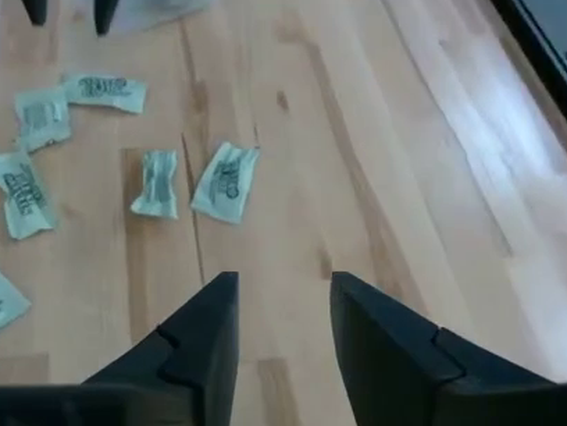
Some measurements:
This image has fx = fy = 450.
The breadth of the stray packet @ 224,184 is about 34 millimeters.
The camera sees the stray packet @ 224,184 at a depth of 308 millimeters.
